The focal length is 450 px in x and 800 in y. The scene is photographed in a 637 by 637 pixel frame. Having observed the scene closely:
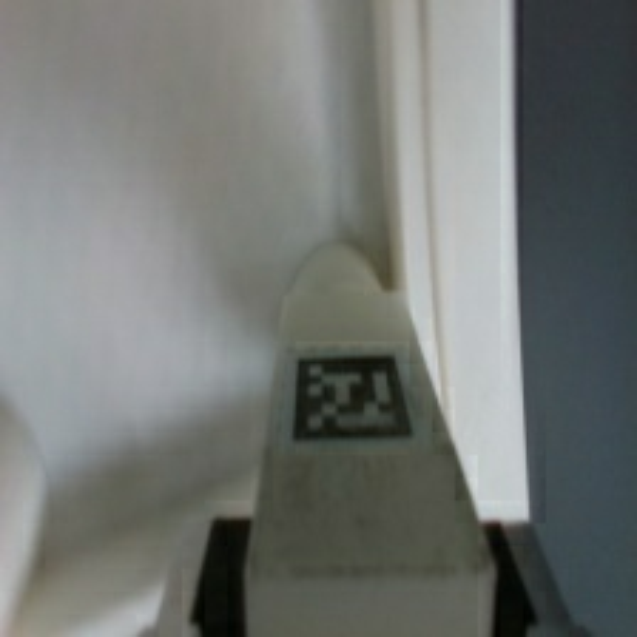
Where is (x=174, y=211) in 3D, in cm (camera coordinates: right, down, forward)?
(-4.5, -1.7, 13.5)

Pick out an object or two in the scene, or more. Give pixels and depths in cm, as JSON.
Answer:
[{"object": "white panel", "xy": [143, 257], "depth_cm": 13.7}, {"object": "leg", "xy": [354, 399], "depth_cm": 8.2}, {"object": "dark table", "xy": [584, 228], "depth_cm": 14.8}]

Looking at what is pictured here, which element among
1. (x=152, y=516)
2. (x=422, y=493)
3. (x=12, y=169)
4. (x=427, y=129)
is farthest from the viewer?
(x=152, y=516)

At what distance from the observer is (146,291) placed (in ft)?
0.457

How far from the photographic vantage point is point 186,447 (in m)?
0.150

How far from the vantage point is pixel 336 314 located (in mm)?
104

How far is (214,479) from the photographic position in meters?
0.153

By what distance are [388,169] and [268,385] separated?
0.180 feet

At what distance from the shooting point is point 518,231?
0.480ft

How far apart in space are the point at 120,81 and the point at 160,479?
0.238 ft

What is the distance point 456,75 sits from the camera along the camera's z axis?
0.352 feet

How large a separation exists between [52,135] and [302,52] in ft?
0.239

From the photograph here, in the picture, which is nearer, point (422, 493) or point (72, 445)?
point (422, 493)

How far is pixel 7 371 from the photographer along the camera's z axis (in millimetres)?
141

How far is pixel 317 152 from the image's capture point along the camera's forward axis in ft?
0.443

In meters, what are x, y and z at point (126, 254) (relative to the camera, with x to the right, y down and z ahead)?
(-0.060, -0.010, 0.137)

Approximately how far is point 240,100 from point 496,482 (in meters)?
0.096
